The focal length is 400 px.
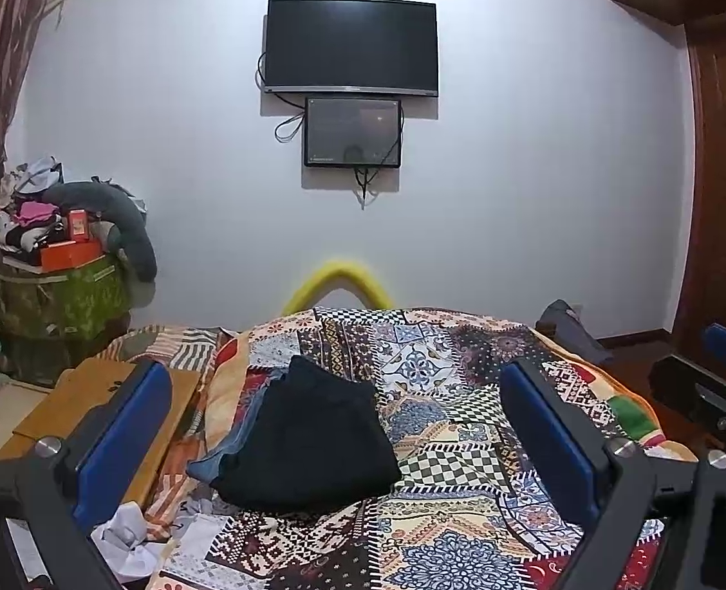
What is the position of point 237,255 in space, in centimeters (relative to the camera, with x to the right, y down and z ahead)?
(-55.0, -17.0, 167.9)

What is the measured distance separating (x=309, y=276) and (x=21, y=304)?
1291mm

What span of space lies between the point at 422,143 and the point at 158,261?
130.4cm

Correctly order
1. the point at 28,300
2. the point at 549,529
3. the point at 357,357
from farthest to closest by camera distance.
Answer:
1. the point at 28,300
2. the point at 357,357
3. the point at 549,529

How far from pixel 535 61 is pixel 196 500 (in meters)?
2.058

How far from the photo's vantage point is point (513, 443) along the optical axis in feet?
1.915

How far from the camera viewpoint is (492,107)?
1.580 m

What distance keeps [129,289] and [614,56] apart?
2.797 metres

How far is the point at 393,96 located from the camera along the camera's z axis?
4.870ft

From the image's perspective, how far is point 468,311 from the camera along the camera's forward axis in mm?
1880

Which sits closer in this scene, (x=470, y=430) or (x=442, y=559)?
(x=442, y=559)

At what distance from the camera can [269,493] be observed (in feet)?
1.610

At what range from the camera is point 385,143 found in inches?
59.94

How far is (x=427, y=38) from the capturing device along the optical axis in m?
1.400

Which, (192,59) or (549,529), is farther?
(192,59)

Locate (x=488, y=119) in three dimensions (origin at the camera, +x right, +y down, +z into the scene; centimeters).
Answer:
(58.0, -77.0, 159.7)

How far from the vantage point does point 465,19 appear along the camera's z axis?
56.56 inches
